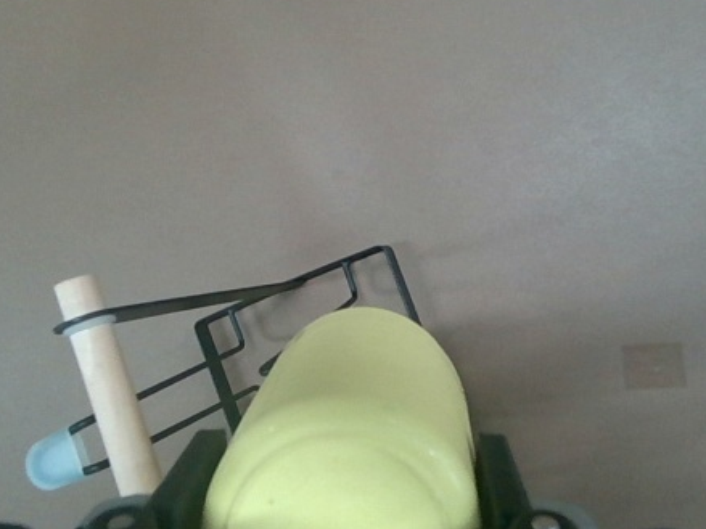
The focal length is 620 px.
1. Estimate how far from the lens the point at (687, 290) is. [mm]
305 mm
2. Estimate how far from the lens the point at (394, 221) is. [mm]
354 mm
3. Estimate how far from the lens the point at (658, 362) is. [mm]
311 mm
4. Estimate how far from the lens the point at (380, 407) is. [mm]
130 mm
